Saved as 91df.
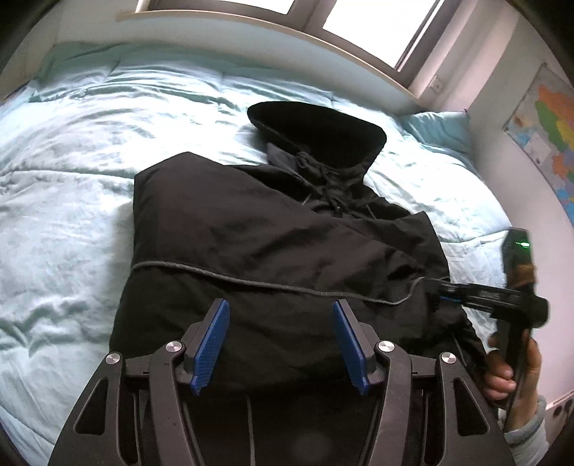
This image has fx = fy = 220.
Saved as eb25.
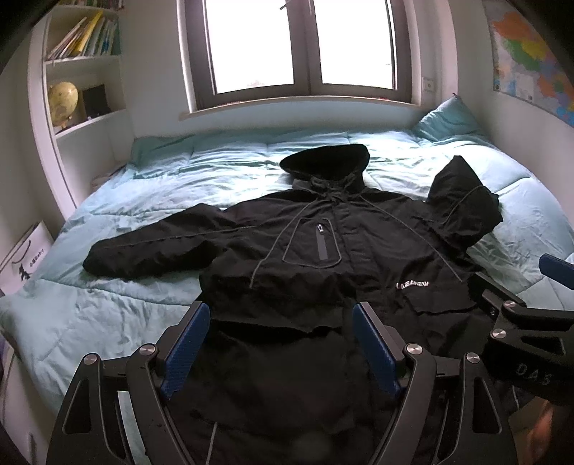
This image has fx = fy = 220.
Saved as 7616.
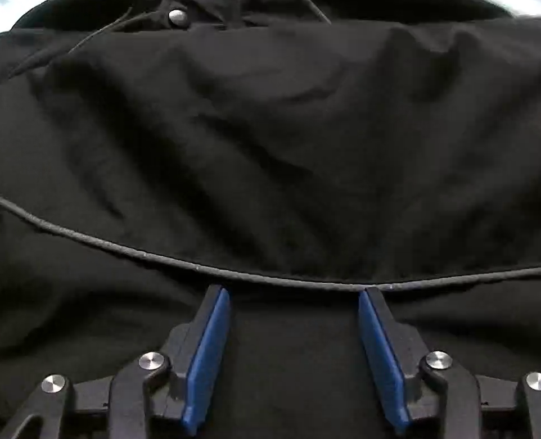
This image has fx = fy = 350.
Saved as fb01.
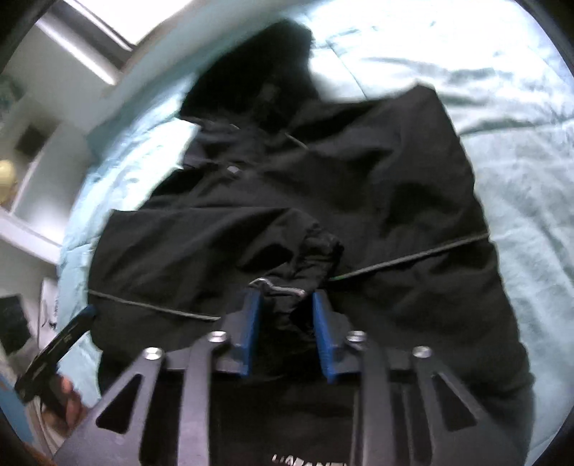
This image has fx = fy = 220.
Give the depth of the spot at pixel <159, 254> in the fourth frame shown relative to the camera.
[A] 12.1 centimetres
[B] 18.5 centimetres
B

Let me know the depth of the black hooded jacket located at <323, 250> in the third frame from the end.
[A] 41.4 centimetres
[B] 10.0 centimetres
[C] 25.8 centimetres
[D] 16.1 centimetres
A

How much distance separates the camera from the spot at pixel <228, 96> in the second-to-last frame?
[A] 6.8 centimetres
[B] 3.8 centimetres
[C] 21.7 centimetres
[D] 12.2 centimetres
D

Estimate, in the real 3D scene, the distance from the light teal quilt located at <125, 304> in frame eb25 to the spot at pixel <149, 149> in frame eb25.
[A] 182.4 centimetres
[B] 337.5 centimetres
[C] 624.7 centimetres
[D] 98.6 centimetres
D

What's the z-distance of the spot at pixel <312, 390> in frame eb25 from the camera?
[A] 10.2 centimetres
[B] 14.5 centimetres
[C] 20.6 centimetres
C

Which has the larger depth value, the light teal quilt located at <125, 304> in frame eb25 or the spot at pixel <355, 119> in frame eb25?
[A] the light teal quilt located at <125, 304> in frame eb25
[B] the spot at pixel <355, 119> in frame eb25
B

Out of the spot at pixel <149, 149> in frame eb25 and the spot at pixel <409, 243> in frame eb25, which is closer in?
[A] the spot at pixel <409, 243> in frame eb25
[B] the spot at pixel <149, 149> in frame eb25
A

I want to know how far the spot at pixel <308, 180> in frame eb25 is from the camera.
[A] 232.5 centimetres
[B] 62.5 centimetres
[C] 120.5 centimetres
B

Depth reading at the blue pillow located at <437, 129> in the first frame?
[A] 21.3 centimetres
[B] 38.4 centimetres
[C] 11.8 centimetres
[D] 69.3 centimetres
D

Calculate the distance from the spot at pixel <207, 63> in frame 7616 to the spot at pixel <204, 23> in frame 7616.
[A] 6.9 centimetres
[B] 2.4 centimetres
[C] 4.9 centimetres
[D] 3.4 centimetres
A

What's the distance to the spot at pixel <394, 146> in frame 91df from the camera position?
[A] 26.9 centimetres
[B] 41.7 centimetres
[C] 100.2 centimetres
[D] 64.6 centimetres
D

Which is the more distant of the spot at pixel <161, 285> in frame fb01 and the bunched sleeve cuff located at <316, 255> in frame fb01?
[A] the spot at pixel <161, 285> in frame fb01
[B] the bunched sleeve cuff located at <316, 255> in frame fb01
A

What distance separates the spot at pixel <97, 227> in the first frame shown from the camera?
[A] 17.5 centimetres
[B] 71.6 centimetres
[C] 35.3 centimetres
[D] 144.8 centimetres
A

